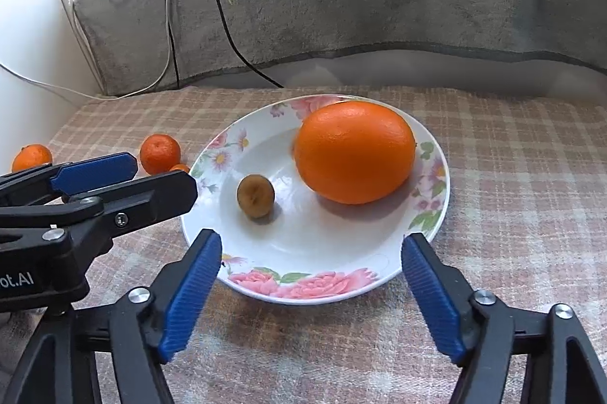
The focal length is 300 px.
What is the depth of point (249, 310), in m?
0.161
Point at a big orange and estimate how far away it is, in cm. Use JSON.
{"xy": [354, 150], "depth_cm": 16.8}
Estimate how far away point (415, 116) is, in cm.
27.2
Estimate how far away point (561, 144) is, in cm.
21.1
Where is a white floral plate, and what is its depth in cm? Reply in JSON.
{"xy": [319, 251], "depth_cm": 18.0}
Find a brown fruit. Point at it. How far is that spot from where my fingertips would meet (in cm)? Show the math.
Where the fingertips would meet: at (311, 240), depth ≈ 12.9 cm
Brown fruit: at (254, 191), depth ≈ 19.4 cm
Forward = object depth − fingertip depth = 19.4 − 12.9 = 6.5 cm
Right of the fingertips ≈ -3.7 cm
Down from the fingertips ≈ -1.4 cm
Distance = √(forward² + right² + down²) = √(6.5² + (-3.7)² + (-1.4)²) = 7.6 cm
